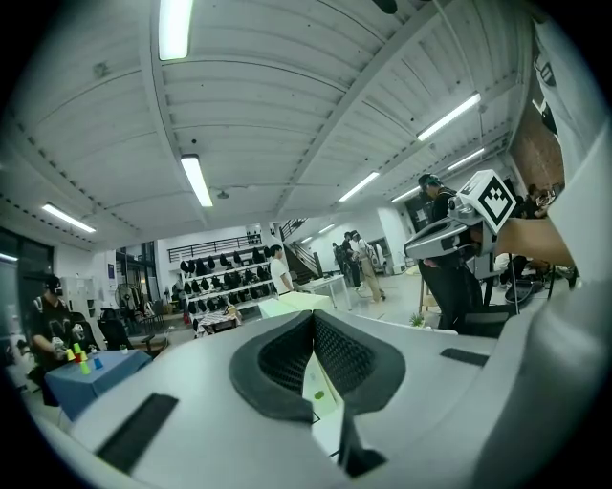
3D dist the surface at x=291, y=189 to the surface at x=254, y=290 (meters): 2.3
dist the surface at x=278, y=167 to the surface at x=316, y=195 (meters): 1.7
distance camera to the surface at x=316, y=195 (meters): 3.9
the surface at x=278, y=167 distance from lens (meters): 2.3
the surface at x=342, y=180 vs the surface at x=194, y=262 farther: surface at x=342, y=180
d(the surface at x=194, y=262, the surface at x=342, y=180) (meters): 3.8
